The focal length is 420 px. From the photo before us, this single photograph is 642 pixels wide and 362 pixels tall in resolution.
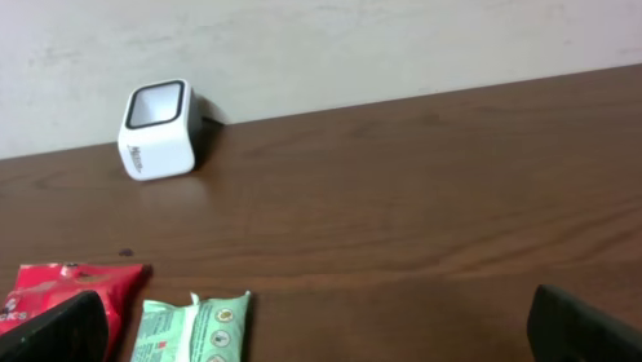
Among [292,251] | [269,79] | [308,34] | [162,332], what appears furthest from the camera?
[269,79]

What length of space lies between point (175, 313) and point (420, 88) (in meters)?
0.443

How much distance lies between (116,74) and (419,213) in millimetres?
473

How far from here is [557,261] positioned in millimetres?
307

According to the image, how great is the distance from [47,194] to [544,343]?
1.985 ft

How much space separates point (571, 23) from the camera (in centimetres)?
53.8

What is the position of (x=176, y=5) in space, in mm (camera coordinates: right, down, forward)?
(-189, -229, 538)

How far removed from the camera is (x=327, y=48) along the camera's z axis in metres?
0.564

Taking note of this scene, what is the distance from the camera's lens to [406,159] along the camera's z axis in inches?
18.09

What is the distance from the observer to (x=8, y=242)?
1.491ft

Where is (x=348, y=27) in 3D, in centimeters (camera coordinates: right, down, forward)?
(3.6, -20.2, 54.8)

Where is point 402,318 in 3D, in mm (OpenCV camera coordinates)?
(55, 94, 289)

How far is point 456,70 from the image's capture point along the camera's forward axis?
0.575m

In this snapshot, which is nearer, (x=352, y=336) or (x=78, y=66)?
(x=352, y=336)

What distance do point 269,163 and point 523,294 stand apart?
310 mm

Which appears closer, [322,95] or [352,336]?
[352,336]

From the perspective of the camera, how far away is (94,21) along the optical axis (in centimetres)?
55.1

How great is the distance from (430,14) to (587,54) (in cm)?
22.0

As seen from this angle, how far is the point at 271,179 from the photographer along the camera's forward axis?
47.3 cm

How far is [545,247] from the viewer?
32.0 cm

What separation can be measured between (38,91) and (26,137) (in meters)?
0.092

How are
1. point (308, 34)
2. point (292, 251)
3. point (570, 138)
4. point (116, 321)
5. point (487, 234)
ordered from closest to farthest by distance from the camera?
point (116, 321)
point (487, 234)
point (292, 251)
point (570, 138)
point (308, 34)
